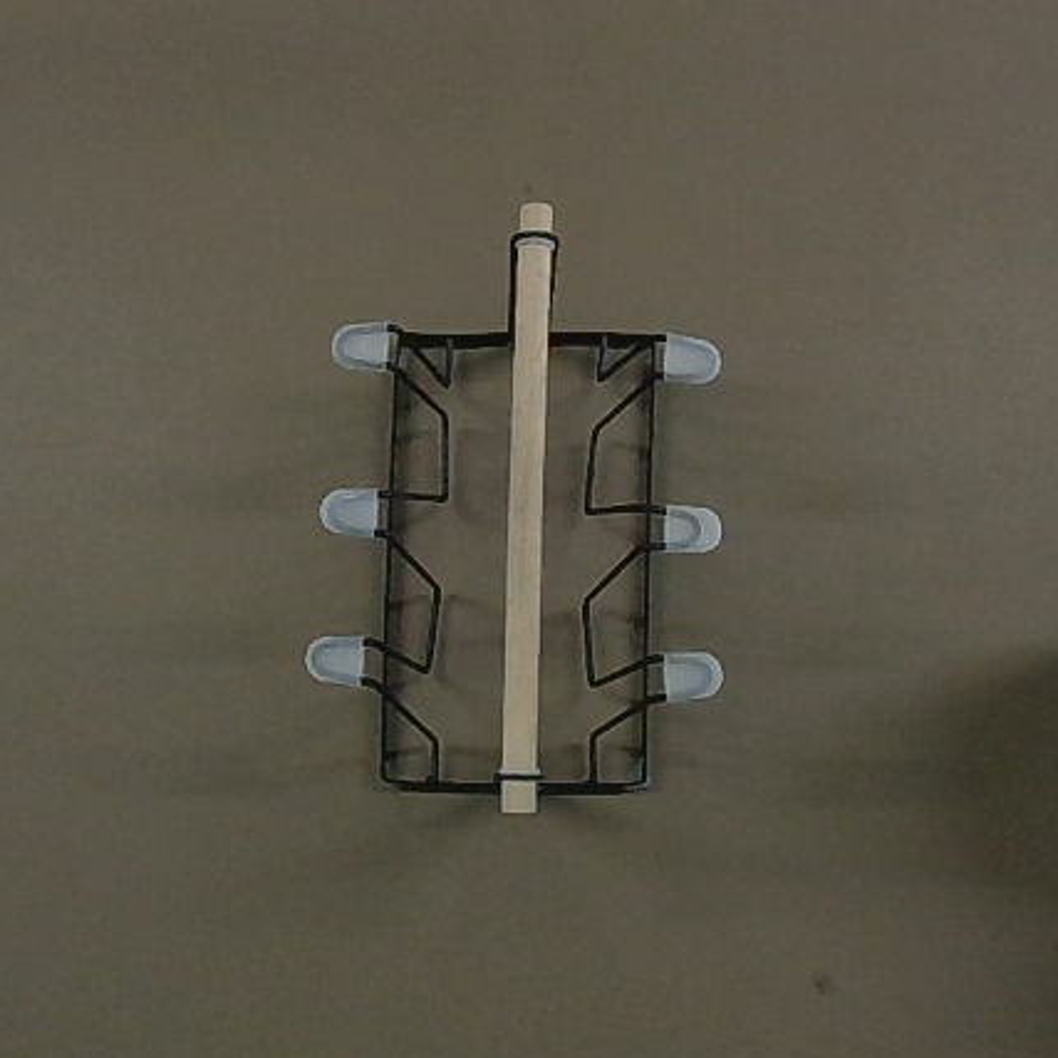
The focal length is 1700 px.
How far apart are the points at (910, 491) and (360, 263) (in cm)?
30.5
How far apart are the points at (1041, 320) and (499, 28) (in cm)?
32.0
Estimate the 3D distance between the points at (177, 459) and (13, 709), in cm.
15.0
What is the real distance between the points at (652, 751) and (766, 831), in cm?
6.9
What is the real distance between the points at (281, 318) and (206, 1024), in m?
0.357
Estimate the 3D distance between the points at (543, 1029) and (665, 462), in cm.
28.9
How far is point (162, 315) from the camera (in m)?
0.878
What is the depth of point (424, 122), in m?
0.885
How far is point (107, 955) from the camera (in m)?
0.837
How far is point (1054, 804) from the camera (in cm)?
84.3
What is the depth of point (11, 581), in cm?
85.5
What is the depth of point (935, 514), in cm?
85.4
